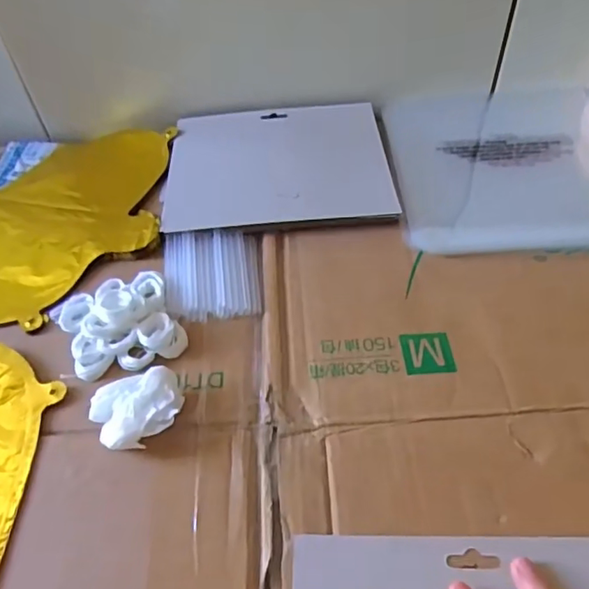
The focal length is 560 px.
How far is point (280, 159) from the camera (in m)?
0.50
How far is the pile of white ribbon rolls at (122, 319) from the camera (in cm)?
39.5
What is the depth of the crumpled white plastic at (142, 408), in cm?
34.9
